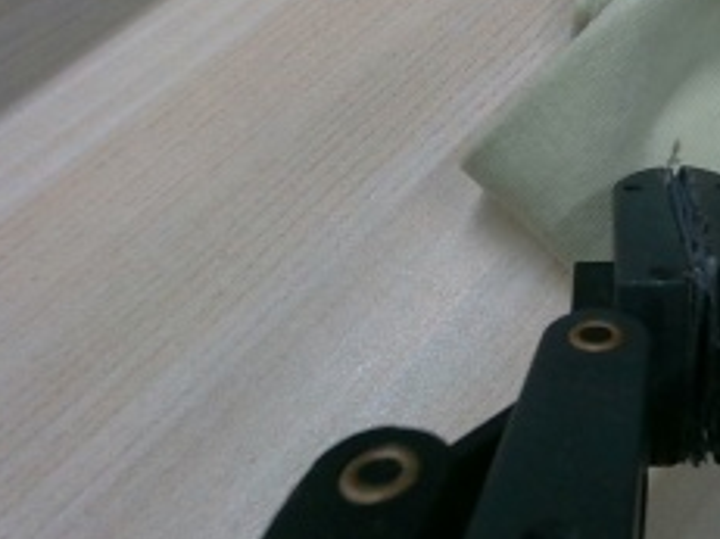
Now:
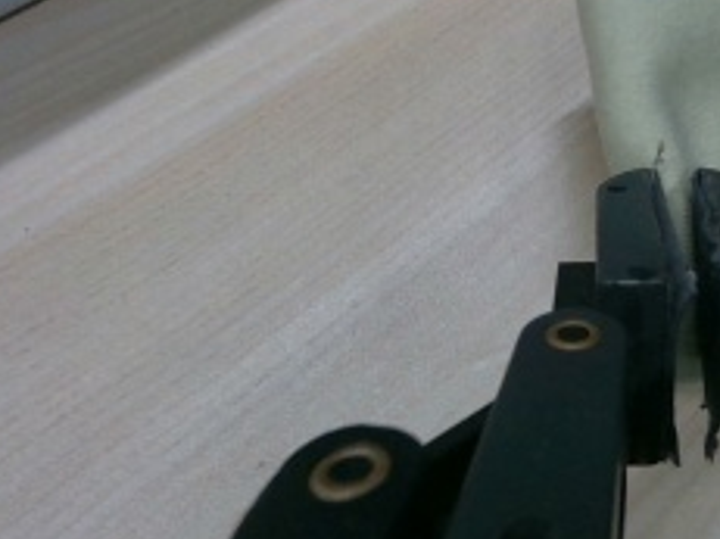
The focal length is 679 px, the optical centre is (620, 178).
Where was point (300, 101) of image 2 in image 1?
[123, 157]
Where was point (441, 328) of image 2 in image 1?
[291, 406]
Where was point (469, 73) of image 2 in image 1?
[320, 96]
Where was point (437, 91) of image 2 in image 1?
[284, 123]
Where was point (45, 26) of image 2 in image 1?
out of view
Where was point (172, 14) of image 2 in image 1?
out of view
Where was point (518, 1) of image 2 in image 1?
[377, 5]
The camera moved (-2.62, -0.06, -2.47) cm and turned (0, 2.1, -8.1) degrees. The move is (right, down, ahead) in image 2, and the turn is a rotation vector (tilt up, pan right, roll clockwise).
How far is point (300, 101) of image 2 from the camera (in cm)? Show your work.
In image 1: (123, 157)
Lens distortion: small
With the camera's turn undone = (123, 157) rotated by (0, -2.1, 8.1) degrees = (92, 83)
Shift in x = 92 - 300 = -208 px
Pixels from centre = 92 - 620 = -528 px
Depth = (focal length × move right - pixels from centre × move ahead) / shift = (679 × (-2.62) - (-528) × (-2.47)) / (-208) = (-1778.98 - 1304.16) / (-208) = -3083.14 / (-208) = 14.8 cm
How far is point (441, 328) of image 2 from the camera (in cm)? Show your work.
In image 1: (291, 406)
Lens distortion: small
With the camera's turn undone = (291, 406) rotated by (0, -2.1, 8.1) degrees = (230, 359)
Shift in x = 230 - 441 = -211 px
Pixels from centre = 230 - 620 = -390 px
Depth = (focal length × move right - pixels from centre × move ahead) / shift = (679 × (-2.62) - (-390) × (-2.47)) / (-211) = (-1778.98 - 963.3) / (-211) = -2742.28 / (-211) = 13.0 cm
